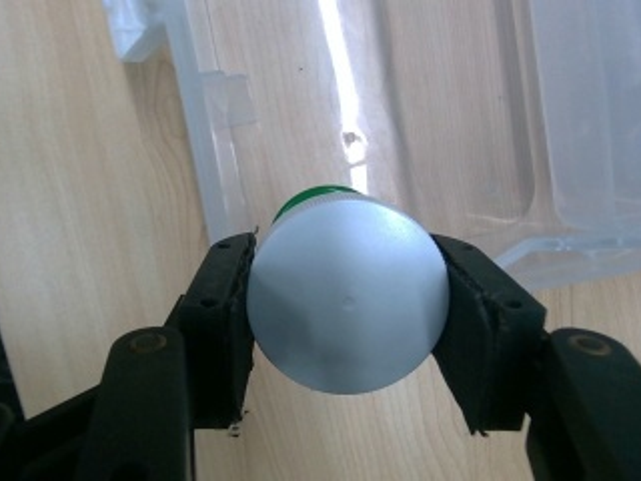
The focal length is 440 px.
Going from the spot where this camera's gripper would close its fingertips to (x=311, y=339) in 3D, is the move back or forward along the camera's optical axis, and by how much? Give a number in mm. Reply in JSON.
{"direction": "back", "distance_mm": 26}

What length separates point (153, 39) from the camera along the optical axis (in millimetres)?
177

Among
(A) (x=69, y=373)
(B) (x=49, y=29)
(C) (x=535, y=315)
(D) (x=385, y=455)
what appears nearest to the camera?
(C) (x=535, y=315)

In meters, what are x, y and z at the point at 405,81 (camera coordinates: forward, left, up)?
(0.255, -0.049, 0.093)

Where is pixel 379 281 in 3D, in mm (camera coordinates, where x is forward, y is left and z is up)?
(86, -11, -8)

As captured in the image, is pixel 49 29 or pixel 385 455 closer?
pixel 49 29

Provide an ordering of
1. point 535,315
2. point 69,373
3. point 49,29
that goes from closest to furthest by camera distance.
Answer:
1. point 535,315
2. point 49,29
3. point 69,373

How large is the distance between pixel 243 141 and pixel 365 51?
0.286ft

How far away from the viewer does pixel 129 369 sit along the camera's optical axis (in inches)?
2.44

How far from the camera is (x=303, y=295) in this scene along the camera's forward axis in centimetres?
8.5

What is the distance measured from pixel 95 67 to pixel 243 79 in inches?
3.30

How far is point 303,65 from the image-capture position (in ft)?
0.81

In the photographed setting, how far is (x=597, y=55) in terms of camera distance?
265 mm

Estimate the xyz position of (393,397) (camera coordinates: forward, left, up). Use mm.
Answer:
(275, -46, -99)

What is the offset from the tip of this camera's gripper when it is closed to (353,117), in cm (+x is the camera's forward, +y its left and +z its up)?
(14.2, -1.5, 8.0)

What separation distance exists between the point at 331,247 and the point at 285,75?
0.627ft

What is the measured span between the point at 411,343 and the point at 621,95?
0.27 m

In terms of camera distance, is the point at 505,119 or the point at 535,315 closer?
the point at 535,315

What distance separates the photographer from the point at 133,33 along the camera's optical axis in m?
0.18

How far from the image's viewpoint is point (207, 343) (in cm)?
7.4

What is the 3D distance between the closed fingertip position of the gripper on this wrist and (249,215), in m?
0.15

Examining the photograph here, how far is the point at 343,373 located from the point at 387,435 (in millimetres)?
215

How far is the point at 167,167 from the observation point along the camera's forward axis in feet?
0.81

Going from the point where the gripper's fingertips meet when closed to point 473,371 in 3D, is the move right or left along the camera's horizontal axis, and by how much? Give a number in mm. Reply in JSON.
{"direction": "right", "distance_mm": 24}

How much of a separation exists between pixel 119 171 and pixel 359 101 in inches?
5.71

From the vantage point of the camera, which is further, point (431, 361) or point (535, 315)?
point (431, 361)

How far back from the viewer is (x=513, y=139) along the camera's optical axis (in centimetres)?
26.5
